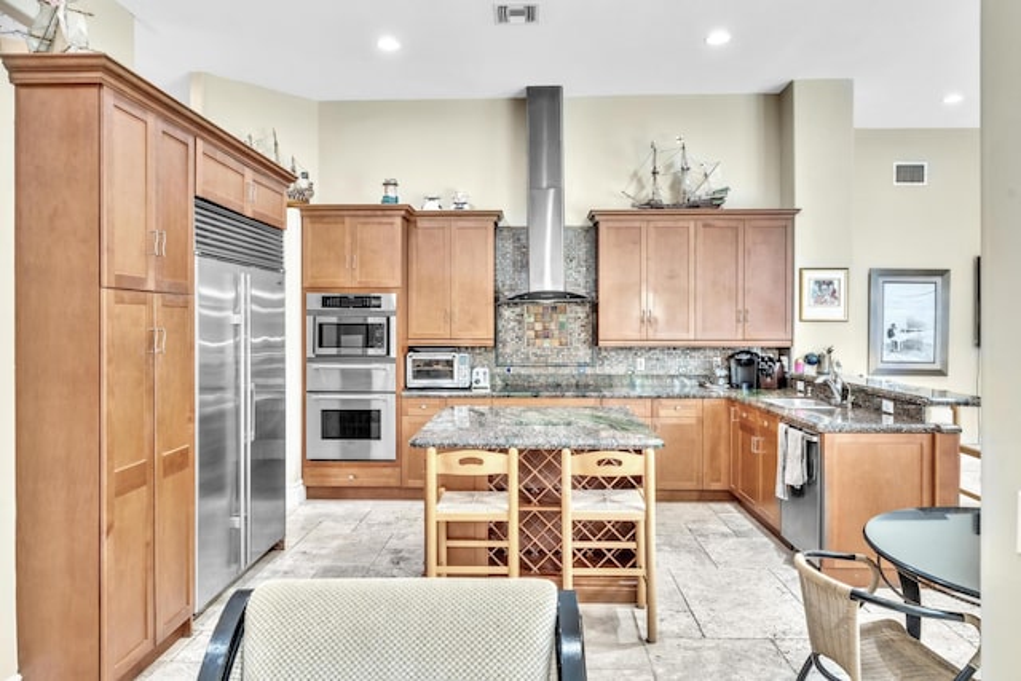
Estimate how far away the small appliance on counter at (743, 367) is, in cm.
518.8
